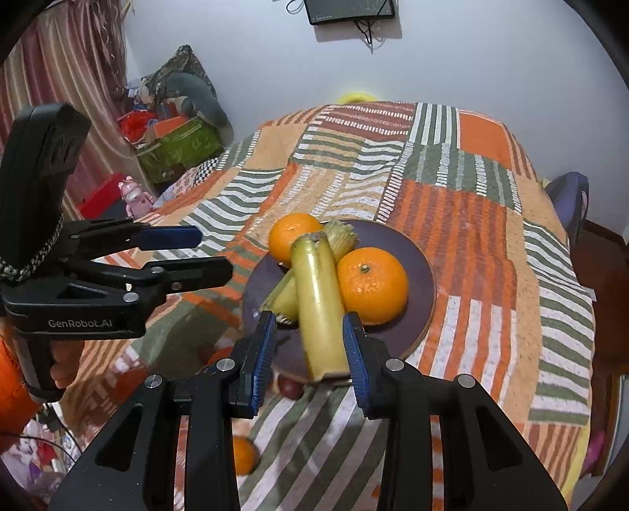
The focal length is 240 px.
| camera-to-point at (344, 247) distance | 21.7 cm |
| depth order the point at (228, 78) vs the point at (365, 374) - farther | the point at (228, 78) |
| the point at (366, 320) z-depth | 18.4 cm |
